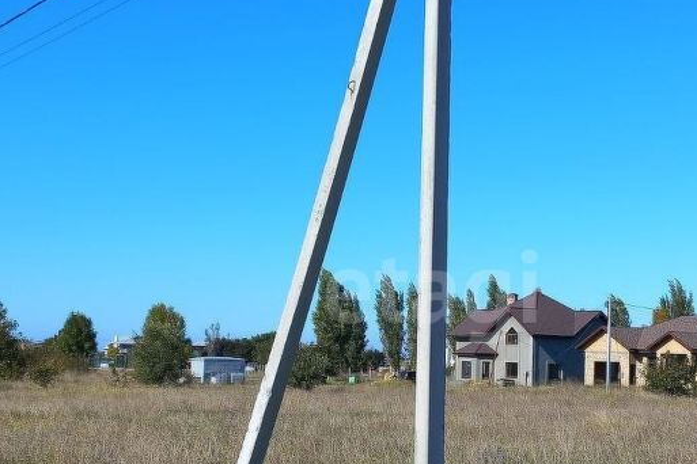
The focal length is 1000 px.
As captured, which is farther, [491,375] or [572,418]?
[491,375]

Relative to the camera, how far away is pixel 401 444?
58.4 ft

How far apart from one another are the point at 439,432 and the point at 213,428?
1419 cm

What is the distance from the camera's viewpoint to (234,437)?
61.9 ft

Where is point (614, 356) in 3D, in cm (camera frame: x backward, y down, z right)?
(-5883, 751, 1610)

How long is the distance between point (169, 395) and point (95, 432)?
16291 millimetres

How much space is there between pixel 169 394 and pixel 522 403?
1294 cm

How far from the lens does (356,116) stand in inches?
345

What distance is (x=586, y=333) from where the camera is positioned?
2461 inches

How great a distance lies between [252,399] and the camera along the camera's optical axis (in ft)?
111

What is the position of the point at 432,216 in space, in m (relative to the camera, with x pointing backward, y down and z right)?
(-7.45, -0.12, 0.63)

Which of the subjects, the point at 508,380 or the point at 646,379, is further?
the point at 508,380

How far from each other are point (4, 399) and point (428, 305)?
83.0ft

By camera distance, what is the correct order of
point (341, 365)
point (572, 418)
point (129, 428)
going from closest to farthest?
point (129, 428)
point (572, 418)
point (341, 365)

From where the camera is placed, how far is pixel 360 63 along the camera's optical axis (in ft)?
28.4

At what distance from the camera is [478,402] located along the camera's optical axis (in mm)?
32895

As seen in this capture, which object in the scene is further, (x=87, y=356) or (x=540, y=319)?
(x=87, y=356)

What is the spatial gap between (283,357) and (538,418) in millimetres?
17543

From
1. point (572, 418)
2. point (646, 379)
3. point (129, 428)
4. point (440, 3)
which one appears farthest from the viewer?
point (646, 379)

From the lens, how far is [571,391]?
146 ft

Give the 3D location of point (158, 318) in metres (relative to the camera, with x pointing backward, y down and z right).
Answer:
(-74.86, 6.43, -13.97)

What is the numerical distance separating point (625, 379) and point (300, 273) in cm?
5335

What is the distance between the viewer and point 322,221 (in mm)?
8866
